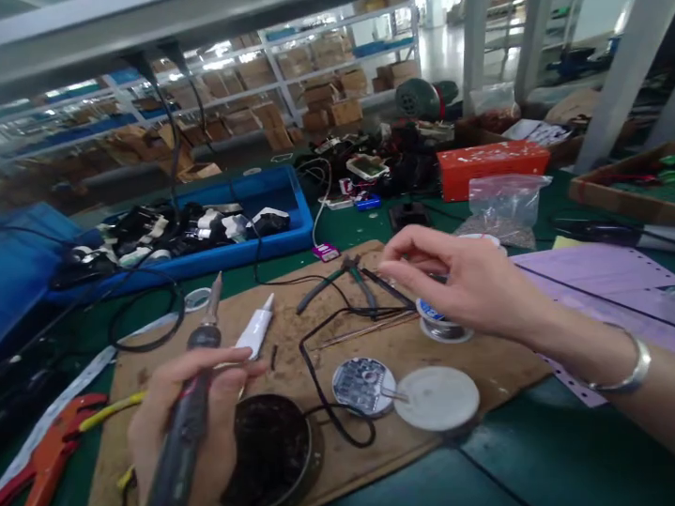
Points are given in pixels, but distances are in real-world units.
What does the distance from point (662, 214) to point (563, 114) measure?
32.5 cm

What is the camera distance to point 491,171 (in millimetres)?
511

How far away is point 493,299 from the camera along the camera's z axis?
18.8cm

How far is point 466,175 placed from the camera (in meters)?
0.523

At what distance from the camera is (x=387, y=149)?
65.7cm

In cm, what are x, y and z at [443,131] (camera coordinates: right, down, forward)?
(26.6, -40.5, 71.3)

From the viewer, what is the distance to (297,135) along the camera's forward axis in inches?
140.70

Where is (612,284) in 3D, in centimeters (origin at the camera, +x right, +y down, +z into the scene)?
(33.1, 4.8, 38.5)

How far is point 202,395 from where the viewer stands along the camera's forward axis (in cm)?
19.5

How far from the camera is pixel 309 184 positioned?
2.427 ft

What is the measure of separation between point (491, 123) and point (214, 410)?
846 millimetres

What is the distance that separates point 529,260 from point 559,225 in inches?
3.67

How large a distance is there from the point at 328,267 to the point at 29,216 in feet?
2.048

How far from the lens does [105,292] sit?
1.627 feet

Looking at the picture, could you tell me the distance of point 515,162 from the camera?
0.501 meters

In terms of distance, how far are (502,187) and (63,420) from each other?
2.549 ft

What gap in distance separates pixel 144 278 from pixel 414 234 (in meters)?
0.528

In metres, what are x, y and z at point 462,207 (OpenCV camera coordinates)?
(0.242, -0.120, 0.576)
